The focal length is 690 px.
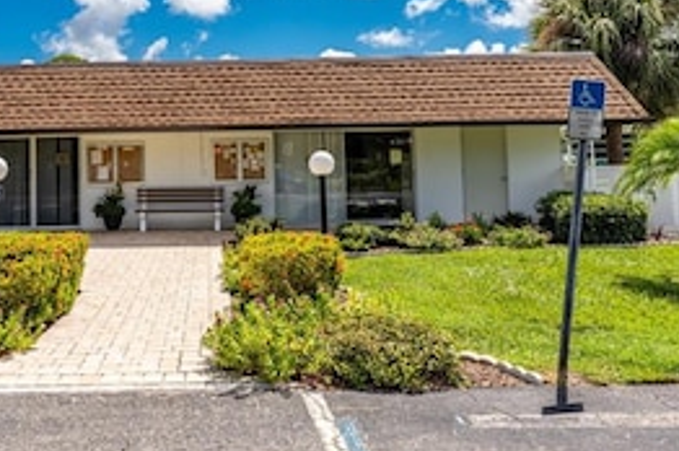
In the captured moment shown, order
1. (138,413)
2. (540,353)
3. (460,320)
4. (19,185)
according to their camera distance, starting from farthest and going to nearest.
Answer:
(19,185)
(460,320)
(540,353)
(138,413)

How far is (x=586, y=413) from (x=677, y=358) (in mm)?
1889

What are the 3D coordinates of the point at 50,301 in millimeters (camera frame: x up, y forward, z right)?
(-932, 8046, -3529)

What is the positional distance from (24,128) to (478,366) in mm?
11896

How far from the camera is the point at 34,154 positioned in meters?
15.6

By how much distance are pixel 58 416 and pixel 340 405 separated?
7.38 ft

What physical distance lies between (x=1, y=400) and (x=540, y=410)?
14.3ft

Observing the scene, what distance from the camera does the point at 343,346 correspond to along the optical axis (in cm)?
656

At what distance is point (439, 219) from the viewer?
1597cm

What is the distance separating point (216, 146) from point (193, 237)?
2417 mm

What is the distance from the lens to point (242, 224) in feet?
49.3

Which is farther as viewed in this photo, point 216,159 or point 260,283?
point 216,159

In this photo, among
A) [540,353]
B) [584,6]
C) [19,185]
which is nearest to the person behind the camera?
[540,353]

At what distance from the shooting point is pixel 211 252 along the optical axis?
44.3 ft

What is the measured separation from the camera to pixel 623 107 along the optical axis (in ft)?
56.8

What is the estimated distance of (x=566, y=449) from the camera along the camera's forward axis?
5.31m

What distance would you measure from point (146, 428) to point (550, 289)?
23.5ft

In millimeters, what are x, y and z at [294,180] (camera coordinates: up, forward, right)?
(1153, 16788, -1203)

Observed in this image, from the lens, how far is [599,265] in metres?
12.9

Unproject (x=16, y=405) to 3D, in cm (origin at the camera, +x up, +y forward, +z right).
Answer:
(-148, 551, -267)

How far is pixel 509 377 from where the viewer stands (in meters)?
6.81

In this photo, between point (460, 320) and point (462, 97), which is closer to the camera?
point (460, 320)

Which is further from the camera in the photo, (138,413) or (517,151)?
(517,151)
